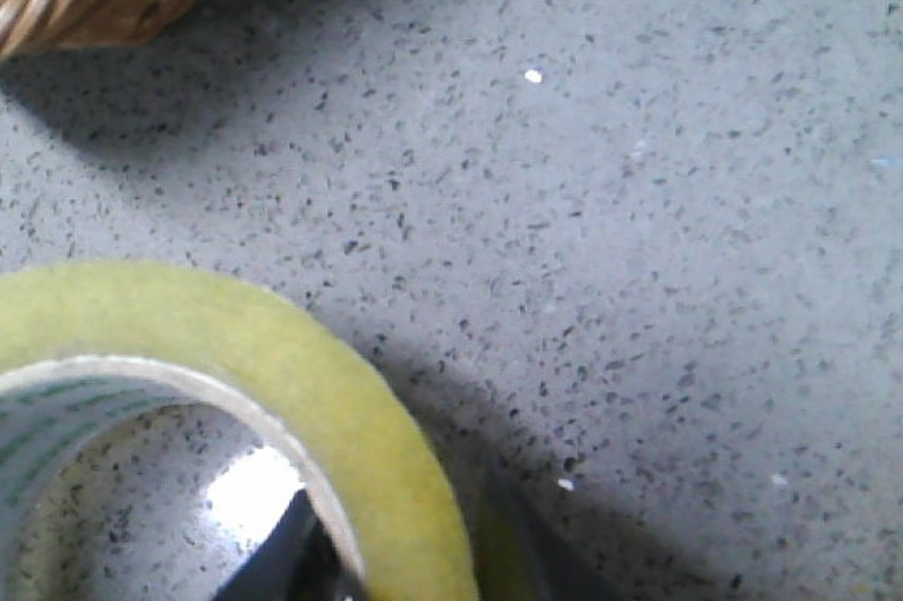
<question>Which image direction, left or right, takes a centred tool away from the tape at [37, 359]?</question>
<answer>right</answer>
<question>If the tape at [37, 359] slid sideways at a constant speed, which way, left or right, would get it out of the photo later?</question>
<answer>right</answer>
